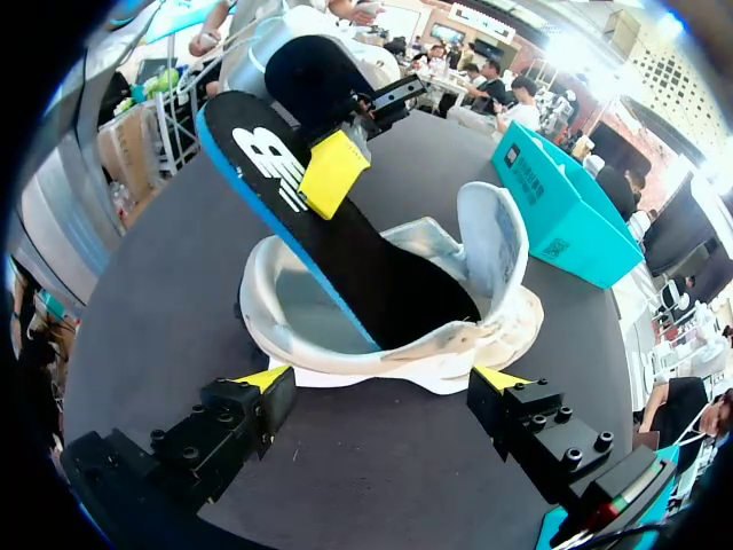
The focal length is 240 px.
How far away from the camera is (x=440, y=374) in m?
0.181

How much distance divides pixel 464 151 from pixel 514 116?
5.550ft

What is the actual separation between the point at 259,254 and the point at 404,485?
0.212 metres

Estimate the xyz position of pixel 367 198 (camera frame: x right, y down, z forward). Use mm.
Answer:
(-23, -119, 330)

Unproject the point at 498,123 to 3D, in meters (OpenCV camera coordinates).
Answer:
(1.018, -1.401, 1.610)

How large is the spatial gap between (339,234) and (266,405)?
0.082 meters

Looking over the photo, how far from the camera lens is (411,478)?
0.159m

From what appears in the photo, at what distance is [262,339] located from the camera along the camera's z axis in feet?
0.383

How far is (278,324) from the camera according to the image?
0.375 feet

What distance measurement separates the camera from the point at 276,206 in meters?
0.077

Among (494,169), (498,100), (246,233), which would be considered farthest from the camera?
(498,100)

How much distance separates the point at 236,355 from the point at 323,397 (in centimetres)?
8.7

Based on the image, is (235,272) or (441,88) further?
(441,88)

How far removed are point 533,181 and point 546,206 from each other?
3.09 inches

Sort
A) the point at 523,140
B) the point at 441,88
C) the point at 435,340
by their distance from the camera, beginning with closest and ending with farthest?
the point at 435,340
the point at 523,140
the point at 441,88

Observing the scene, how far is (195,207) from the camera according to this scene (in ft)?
0.826

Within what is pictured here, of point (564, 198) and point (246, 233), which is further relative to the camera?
point (564, 198)

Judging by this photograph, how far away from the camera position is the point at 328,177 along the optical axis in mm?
102

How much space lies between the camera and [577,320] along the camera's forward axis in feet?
1.033

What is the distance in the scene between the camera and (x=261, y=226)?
0.262 meters

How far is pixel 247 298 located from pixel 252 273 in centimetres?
1.5

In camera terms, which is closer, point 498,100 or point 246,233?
point 246,233

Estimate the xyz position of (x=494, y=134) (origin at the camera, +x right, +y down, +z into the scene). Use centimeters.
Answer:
(99.2, -131.9, 170.1)
